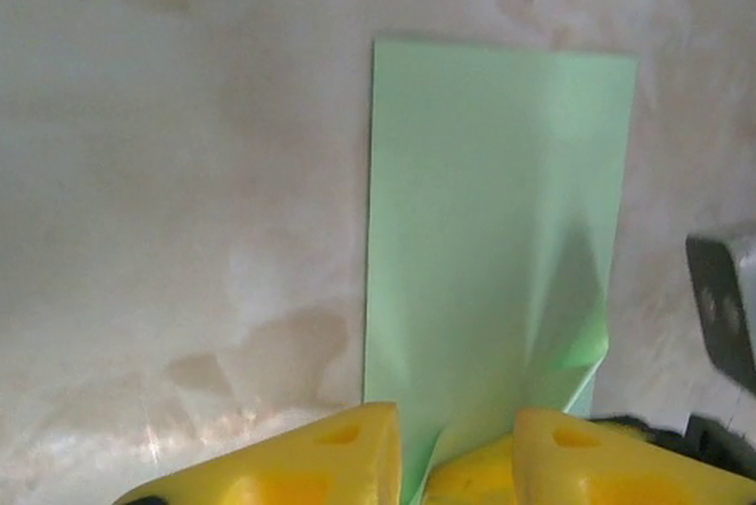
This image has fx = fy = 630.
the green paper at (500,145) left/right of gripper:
right
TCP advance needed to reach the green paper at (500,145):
0.087 m
